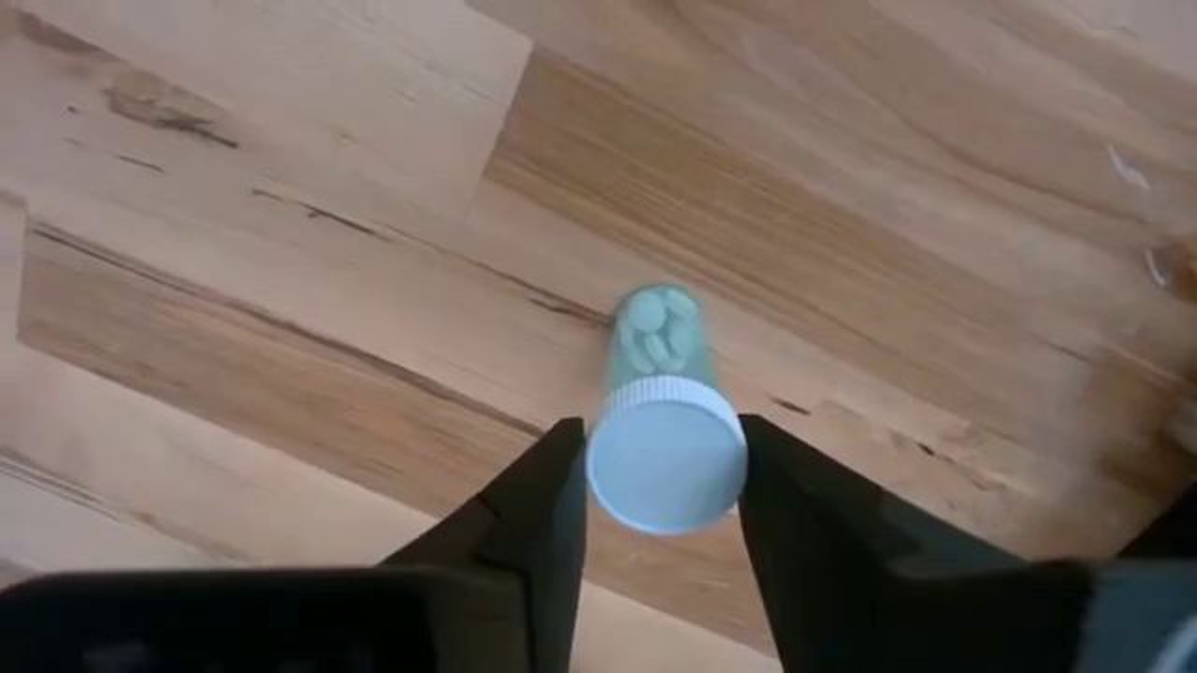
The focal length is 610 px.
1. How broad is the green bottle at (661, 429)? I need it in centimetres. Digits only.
2.1
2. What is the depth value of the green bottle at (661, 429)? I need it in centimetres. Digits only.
9.4
